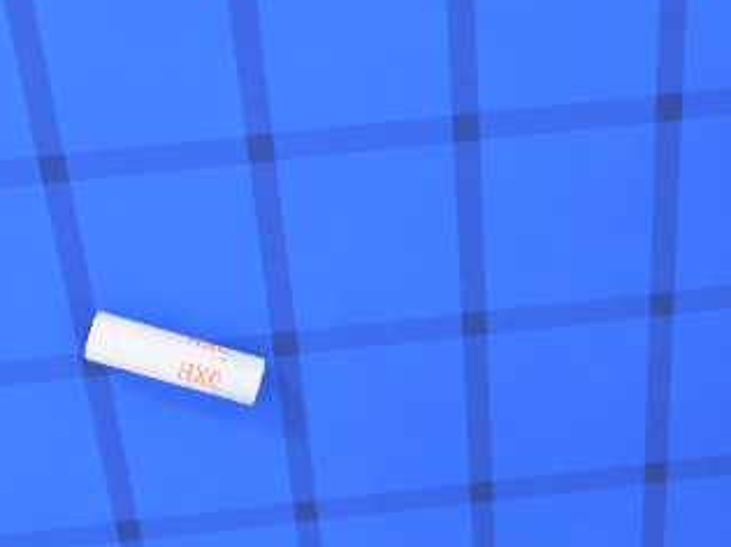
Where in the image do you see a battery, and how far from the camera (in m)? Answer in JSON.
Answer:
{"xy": [175, 358], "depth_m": 0.247}

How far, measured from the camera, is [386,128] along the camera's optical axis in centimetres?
25.1

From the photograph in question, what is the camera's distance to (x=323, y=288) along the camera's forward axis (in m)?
0.260

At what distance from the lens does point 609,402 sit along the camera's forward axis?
0.276 meters

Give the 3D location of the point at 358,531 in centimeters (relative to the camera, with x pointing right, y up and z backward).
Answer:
(-0.2, -8.5, -28.0)

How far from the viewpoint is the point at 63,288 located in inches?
10.01

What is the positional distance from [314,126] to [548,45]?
0.221 ft

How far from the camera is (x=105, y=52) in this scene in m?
0.241

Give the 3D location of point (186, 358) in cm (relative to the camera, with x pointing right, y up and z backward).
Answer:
(-5.1, -2.4, -24.8)

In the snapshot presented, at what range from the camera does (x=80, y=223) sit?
0.822ft

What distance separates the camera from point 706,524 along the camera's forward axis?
0.290 meters

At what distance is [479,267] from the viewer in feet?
0.862
